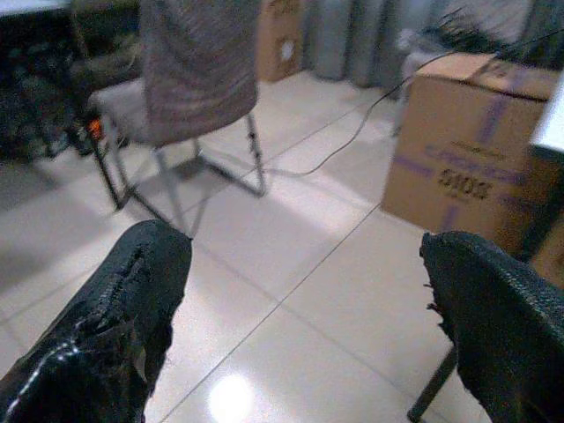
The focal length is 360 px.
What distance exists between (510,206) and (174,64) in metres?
0.98

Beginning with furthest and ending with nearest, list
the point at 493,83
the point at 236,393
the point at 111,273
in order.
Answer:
the point at 493,83
the point at 236,393
the point at 111,273

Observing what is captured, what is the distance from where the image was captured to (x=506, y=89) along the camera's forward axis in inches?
39.25

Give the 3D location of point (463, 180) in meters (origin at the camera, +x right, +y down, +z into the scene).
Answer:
(0.543, -0.082, 1.076)

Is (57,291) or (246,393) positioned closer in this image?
(246,393)

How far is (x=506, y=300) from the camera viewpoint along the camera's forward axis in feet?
0.23

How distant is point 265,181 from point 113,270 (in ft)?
4.63

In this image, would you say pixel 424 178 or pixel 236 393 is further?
pixel 424 178

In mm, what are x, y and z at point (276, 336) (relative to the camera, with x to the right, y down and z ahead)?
(-15, 343, 960)

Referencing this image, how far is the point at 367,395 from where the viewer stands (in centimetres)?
85.3

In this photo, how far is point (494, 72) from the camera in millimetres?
1080

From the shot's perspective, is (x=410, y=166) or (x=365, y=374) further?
(x=410, y=166)

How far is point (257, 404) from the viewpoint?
0.83m

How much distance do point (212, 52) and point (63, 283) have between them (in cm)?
81.8

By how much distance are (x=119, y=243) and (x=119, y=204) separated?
1.39 meters

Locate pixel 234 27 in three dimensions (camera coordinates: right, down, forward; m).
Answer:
(-0.117, -0.447, 0.892)

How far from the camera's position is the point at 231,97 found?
40.90 inches

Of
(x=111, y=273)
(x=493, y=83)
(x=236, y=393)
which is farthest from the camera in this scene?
(x=493, y=83)

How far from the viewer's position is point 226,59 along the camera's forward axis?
36.59 inches

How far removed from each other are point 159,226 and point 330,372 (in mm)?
908

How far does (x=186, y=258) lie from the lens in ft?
0.33

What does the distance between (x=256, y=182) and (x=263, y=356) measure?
73.2 centimetres

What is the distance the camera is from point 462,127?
1.00 m
